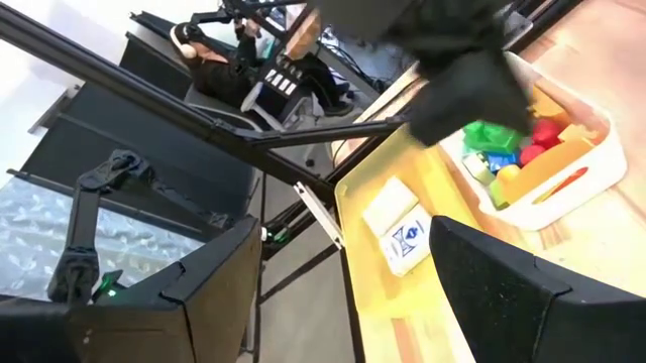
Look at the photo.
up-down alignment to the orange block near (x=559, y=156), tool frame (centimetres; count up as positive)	-3.4
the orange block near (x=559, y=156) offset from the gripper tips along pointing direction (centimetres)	20.5
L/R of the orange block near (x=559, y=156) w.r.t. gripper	right
